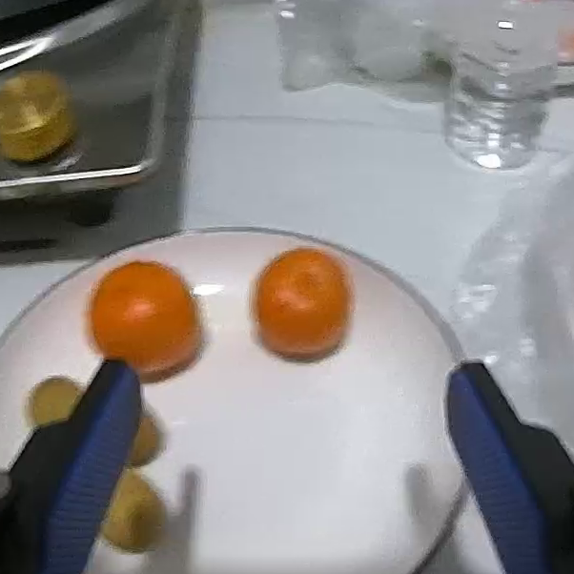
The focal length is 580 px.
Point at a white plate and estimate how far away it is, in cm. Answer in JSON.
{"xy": [311, 484], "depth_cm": 18.6}
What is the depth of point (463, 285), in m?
0.25
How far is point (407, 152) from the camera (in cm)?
36.4
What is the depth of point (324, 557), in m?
0.16
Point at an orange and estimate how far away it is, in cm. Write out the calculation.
Location: (147, 325)
Endpoints: (132, 262), (155, 377)
Apparent size = sqrt((155 - 132)^2 + (377 - 262)^2) = 117 px
True size ≈ 4.4 cm
Distance from the camera = focal length * true size / apparent size = 580 * 4.4 / 117 = 21.8 cm
